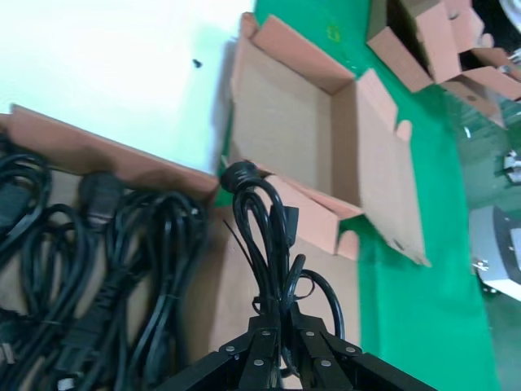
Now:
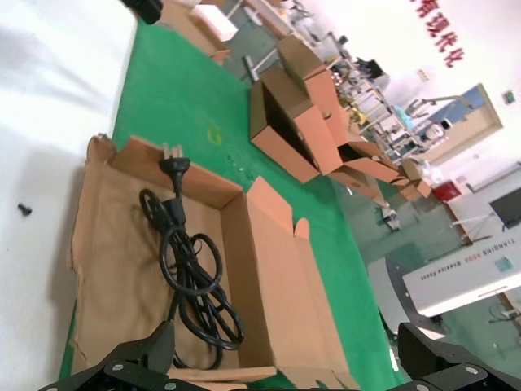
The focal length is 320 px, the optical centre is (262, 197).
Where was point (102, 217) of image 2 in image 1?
[244, 78]
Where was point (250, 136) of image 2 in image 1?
[366, 38]
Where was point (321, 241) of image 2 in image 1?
[421, 148]
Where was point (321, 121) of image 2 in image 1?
[446, 22]
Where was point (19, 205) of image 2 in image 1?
[194, 60]
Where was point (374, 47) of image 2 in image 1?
out of view
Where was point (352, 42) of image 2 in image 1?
out of view
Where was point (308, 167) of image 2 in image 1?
[421, 74]
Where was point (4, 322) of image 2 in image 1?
[189, 129]
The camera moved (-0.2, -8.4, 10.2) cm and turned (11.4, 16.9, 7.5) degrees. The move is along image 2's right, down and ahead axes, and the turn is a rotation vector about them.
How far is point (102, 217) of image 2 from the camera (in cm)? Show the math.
Same point in image 1: (244, 78)
Lens distortion: small
Without the rotation = (244, 78) rotated by (-11.4, -16.9, -7.5) degrees = (136, 151)
Parallax in y = 151 - 217 = -66 px
Pixels from centre = 151 - 197 = -46 px
Depth = (focal length × move down - pixels from centre × move ahead) / parallax = (320 × (-8.4) - (-46) × 10.2) / (-66) = (-2688 - (-469.2)) / (-66) = -2218.8 / (-66) = 33.6 cm
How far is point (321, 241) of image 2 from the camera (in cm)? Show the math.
Same point in image 1: (421, 148)
Lens distortion: small
Without the rotation = (421, 148) rotated by (-11.4, -16.9, -7.5) degrees = (311, 201)
Parallax in y = 201 - 241 = -40 px
Pixels from centre = 201 - 197 = 4 px
Depth = (focal length × move down - pixels from centre × move ahead) / parallax = (320 × (-8.4) - 4 × 10.2) / (-40) = (-2688 - 40.8) / (-40) = -2728.8 / (-40) = 68.2 cm
